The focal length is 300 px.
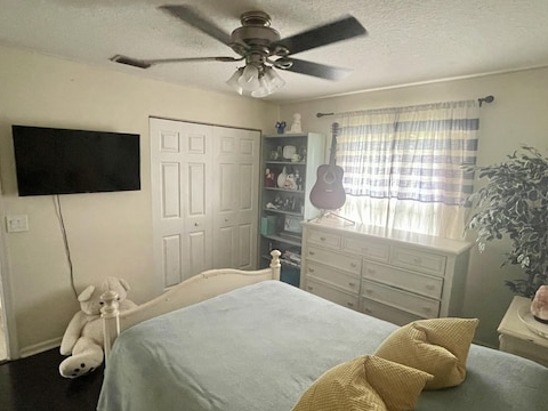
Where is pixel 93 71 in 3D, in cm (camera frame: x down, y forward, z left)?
(-108, 252, 144)

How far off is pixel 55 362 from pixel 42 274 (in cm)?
67

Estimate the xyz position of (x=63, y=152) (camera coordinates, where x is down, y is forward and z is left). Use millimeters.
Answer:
(-402, 2393, 1585)

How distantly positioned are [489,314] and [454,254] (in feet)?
2.36

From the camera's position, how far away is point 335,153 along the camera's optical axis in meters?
3.21

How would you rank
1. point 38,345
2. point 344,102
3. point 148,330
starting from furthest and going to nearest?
point 344,102 > point 38,345 > point 148,330

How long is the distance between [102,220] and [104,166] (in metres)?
0.48

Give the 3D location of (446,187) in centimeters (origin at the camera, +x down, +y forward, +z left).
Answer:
(-15, 248, -146)

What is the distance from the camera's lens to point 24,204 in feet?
7.72

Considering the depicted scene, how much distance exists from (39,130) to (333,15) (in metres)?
2.17

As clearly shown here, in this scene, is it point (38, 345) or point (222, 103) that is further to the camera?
point (222, 103)

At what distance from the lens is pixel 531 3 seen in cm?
125

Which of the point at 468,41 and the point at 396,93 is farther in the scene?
the point at 396,93

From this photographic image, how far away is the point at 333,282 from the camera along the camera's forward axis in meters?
2.84

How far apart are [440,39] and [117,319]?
235 centimetres

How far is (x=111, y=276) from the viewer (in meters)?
2.80

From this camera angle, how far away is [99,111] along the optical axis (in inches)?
102

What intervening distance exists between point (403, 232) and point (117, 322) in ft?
7.49

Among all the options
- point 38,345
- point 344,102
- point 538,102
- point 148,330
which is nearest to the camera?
point 148,330

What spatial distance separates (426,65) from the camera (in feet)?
6.93

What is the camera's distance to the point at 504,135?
7.32ft

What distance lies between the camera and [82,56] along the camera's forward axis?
2324 millimetres

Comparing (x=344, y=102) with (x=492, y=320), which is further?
(x=344, y=102)
